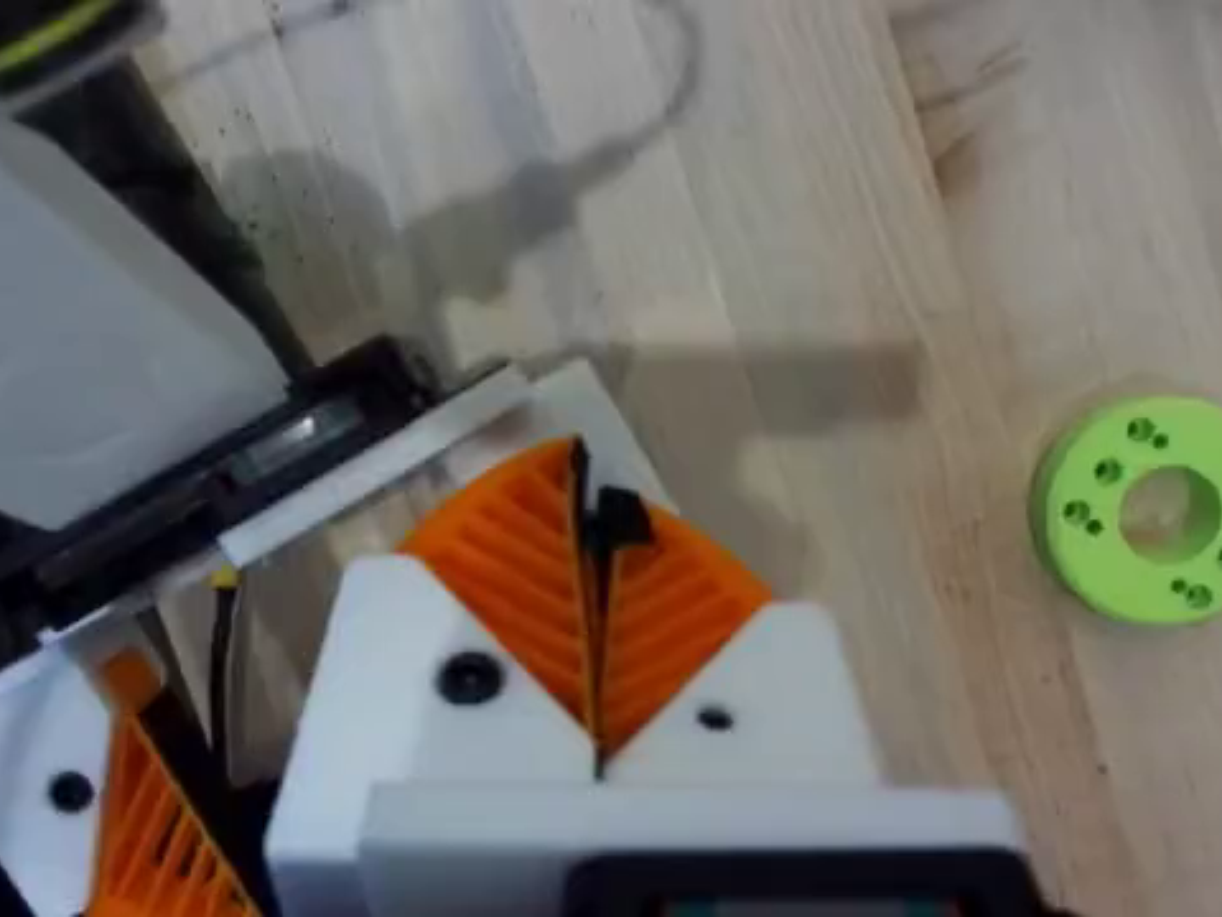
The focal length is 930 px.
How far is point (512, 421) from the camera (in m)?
0.205
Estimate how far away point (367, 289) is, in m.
0.378
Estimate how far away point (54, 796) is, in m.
0.213
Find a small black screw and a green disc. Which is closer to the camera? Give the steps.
Small black screw: pixel (469, 676), depth ≈ 14.4 cm
Green disc: pixel (1159, 574), depth ≈ 35.3 cm
Depths: 14.4 < 35.3
Closer: small black screw
